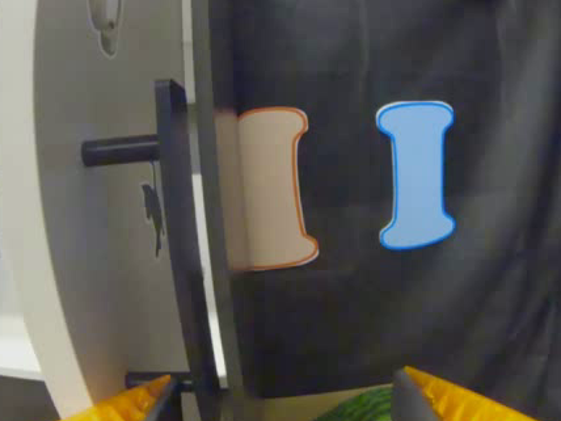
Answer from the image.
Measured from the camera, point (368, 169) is 75.5 centimeters away.
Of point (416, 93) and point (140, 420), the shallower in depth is point (140, 420).
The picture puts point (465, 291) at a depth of 82.4 centimeters.
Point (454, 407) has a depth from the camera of 11.2 centimeters.
